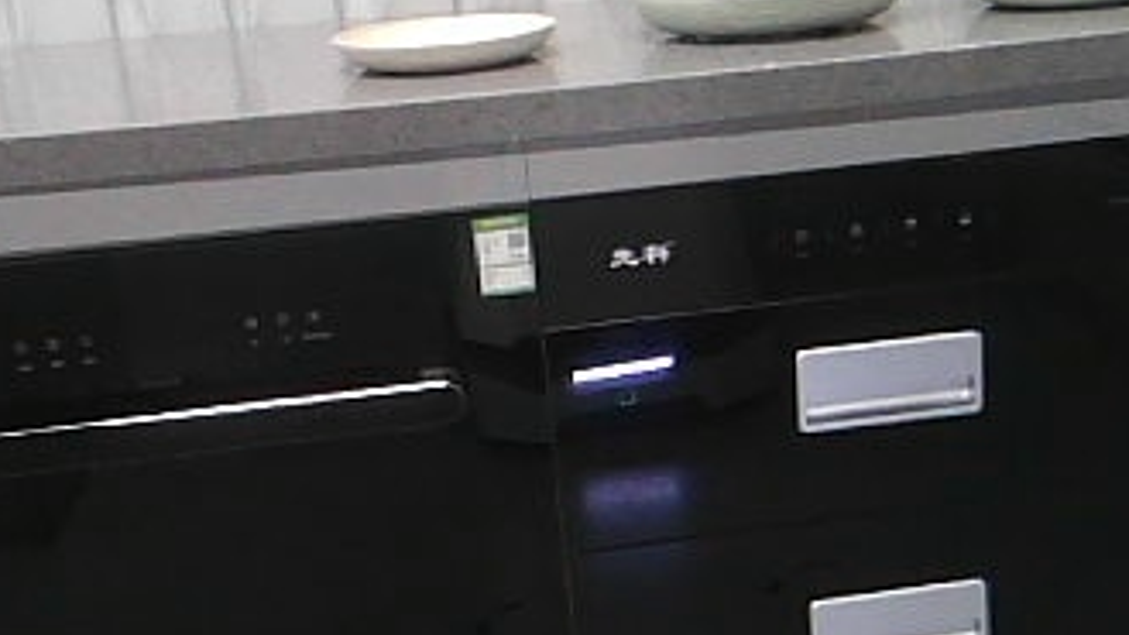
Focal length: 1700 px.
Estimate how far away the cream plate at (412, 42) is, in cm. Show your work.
Physical span ≈ 18.6 cm
Edges: (334, 42), (540, 42)
Apparent span = 540 − 334 = 206 px
Depth = focal length × physical span / apparent span = 1700 × 18.6 / 206 = 153.5 cm
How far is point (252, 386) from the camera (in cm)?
136.4
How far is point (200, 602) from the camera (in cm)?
140.8
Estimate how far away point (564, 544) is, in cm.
145.0
